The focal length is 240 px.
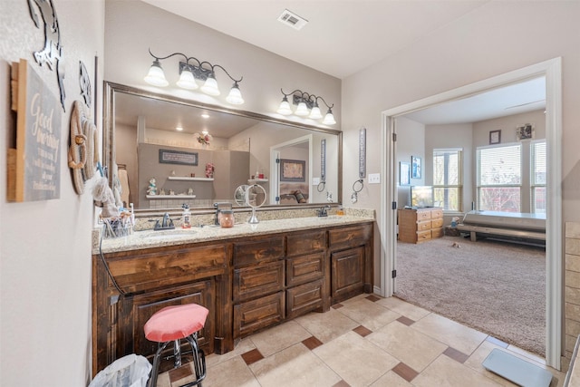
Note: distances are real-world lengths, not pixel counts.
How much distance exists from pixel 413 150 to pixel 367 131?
3.94m

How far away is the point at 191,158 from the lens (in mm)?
2205

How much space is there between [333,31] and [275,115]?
0.99m

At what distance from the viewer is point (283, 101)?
267 centimetres

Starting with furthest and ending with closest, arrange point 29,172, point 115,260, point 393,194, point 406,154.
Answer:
point 406,154 → point 393,194 → point 115,260 → point 29,172

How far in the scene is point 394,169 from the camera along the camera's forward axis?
108 inches

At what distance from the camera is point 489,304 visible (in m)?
2.51

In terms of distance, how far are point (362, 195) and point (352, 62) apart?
1.60 metres

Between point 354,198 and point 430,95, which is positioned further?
point 354,198

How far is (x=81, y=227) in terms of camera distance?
1.07 metres

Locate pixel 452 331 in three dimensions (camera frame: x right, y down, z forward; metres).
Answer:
(1.40, 1.19, 2.04)

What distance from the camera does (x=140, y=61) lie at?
6.30 ft

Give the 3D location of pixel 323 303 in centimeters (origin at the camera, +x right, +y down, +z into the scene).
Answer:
(33, 108, 233)

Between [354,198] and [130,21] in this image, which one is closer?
[130,21]

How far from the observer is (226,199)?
234 centimetres

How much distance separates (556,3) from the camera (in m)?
1.61

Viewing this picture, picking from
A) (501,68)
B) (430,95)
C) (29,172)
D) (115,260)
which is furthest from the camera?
(430,95)

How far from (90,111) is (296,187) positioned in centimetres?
202

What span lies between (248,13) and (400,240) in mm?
5299

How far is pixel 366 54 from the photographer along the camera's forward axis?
105 inches

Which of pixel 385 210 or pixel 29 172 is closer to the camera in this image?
pixel 29 172

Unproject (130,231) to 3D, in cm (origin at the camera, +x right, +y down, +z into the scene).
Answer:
(-117, 28, 174)

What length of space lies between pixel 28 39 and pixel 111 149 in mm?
1541
